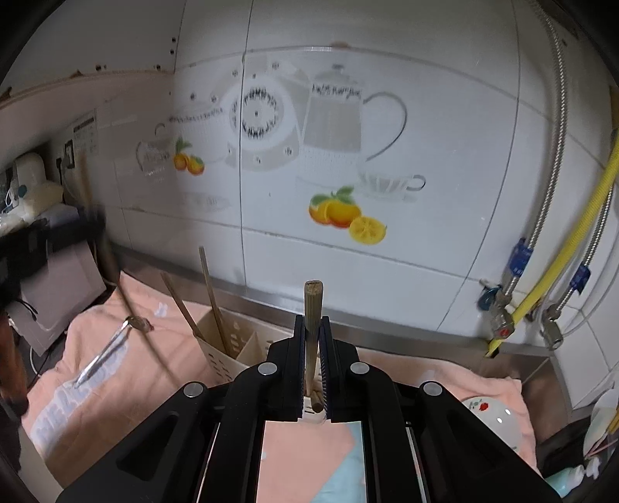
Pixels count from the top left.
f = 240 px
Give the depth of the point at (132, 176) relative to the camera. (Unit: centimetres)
34.3 cm
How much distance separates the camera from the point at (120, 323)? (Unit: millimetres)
379 mm
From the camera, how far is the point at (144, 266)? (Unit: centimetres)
42.5 cm
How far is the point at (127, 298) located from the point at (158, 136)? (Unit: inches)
15.3 in
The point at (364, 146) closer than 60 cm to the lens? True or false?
true
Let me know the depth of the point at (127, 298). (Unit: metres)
0.452 m
